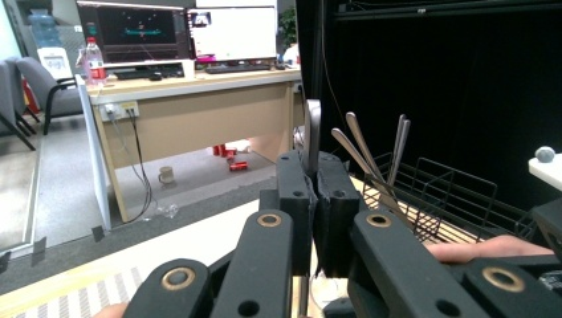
pixel 524,37 to pixel 92,107 straight line (feet): 5.6
camera depth of pixel 305,81 (feet): 5.5
pixel 81,57 z distance from camera (feet): 4.7
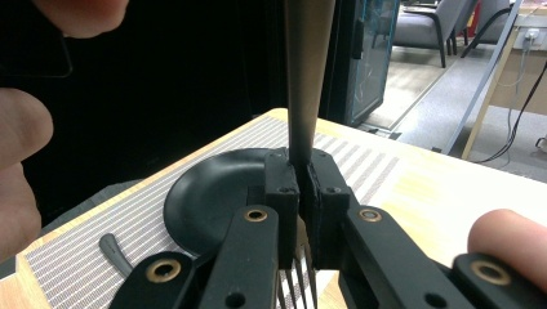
pixel 170,52 to pixel 74,189 straight line (feet): 2.1
camera depth of pixel 169,202 (feet): 1.2
pixel 74,189 z distance from camera (feet): 3.4
